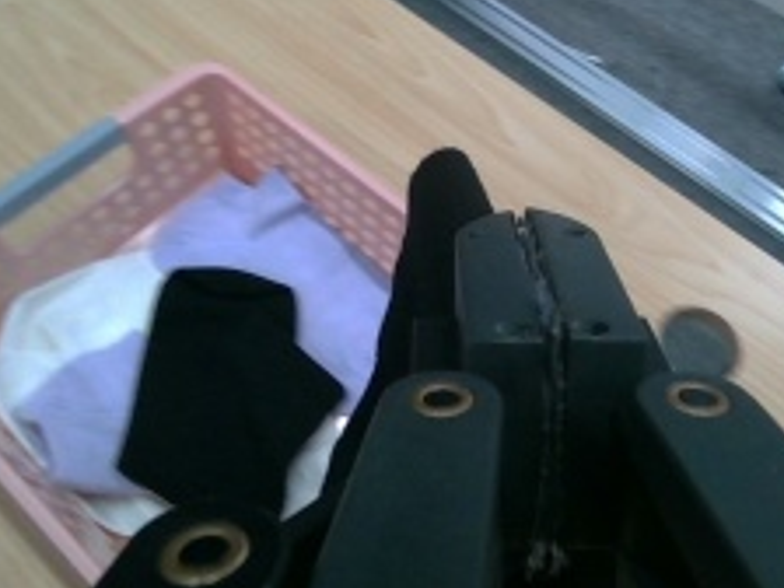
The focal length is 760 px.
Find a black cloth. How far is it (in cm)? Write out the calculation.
Pixel: (236, 397)
Opposite edges: (140, 371), (327, 415)
Span in pixels = sqrt((327 - 140)^2 + (415 - 371)^2) = 192 px
True span: about 10.2 cm
Distance = focal length * true span / span in pixels = 760 * 10.2 / 192 = 40.4 cm
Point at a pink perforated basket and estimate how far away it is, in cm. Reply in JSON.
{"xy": [201, 131], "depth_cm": 44.9}
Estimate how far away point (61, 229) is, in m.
0.41
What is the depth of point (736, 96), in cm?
138.7
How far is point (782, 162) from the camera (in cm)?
131.2
